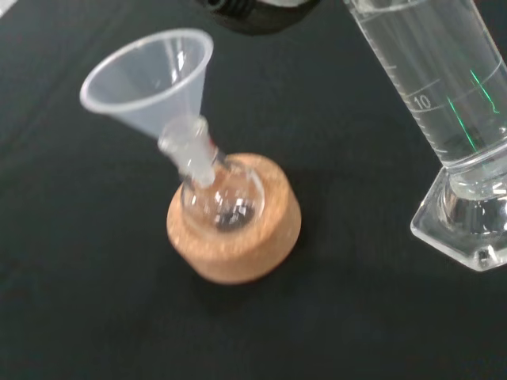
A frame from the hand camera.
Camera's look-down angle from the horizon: 48 degrees
